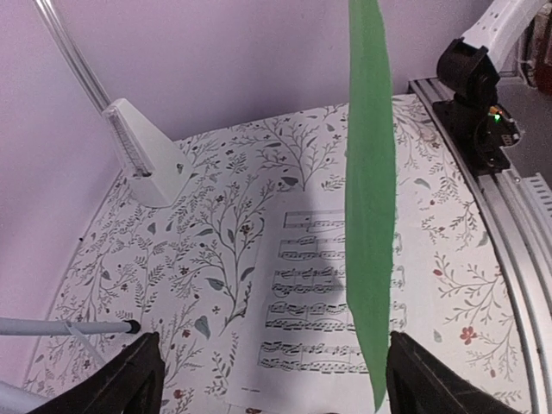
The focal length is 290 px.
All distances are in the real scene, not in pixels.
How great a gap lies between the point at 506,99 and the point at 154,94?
0.787 m

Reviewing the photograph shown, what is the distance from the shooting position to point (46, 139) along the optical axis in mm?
492

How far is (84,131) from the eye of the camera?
60.1 cm

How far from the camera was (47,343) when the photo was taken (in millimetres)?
367

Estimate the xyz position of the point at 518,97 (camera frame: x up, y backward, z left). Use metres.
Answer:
(0.218, -0.431, -0.504)

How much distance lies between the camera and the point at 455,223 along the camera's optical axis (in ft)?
1.038

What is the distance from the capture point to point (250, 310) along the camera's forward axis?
0.327 metres

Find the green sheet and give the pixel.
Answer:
(371, 216)

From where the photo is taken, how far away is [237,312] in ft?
1.086

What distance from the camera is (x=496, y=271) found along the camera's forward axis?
25.8 centimetres

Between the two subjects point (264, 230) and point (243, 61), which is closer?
point (264, 230)

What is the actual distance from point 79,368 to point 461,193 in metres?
0.599

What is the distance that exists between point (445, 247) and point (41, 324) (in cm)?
41.3

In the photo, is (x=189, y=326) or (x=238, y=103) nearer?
(x=189, y=326)

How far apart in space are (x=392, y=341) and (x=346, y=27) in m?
0.581

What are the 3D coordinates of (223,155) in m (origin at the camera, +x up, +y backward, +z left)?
(0.093, -0.567, 0.098)

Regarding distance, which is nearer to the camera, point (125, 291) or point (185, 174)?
point (125, 291)

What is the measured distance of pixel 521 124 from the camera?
1.254ft
